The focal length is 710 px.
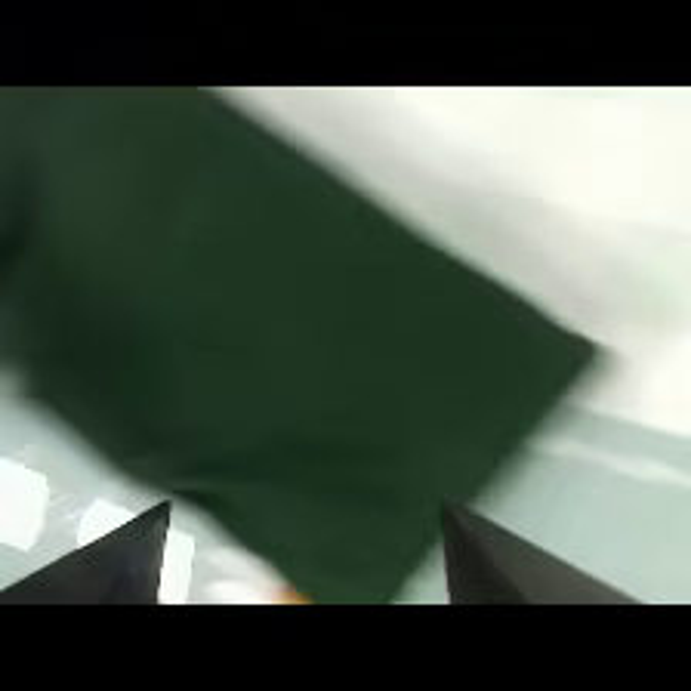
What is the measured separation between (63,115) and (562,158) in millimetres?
246

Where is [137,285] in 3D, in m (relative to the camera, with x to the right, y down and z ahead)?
(-0.088, -0.053, 0.383)

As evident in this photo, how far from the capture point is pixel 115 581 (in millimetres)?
151

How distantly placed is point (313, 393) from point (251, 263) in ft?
0.238

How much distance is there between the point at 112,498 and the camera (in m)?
0.438

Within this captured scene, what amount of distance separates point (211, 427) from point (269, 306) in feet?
0.253

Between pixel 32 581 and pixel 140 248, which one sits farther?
pixel 140 248

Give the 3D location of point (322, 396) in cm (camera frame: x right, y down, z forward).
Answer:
(1.1, 0.6, 35.7)

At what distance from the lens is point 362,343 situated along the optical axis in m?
0.343

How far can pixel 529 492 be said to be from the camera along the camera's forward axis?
337 mm

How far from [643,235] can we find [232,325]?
0.638 ft

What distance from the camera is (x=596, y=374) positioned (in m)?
0.312

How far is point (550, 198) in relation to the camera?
299mm

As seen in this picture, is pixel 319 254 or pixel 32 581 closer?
pixel 32 581

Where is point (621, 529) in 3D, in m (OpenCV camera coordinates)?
(0.147, 0.066, 0.324)

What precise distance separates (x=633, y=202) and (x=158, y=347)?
242 millimetres

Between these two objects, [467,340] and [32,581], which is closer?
[32,581]

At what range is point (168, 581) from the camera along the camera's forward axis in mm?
436

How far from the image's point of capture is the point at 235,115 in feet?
1.108

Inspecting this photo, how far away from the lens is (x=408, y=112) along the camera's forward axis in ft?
1.027

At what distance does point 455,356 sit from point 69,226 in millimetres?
219
